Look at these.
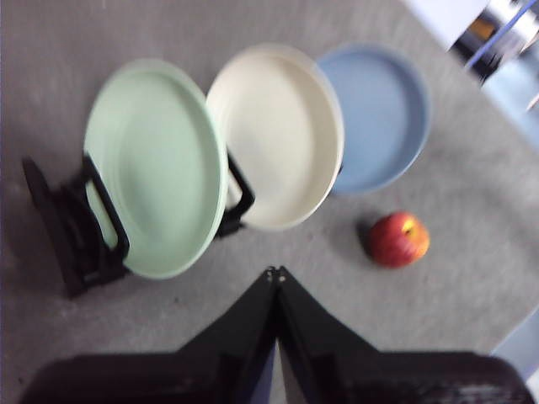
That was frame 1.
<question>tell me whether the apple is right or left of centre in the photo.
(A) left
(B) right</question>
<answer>(B) right</answer>
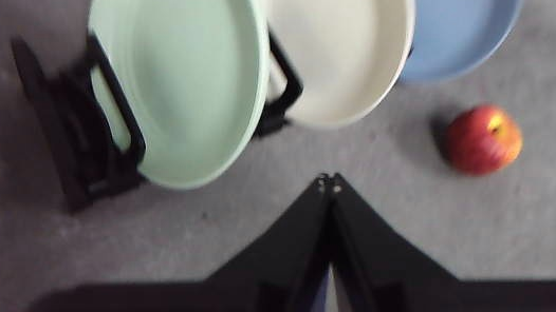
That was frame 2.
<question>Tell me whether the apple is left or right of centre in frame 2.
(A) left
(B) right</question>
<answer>(B) right</answer>
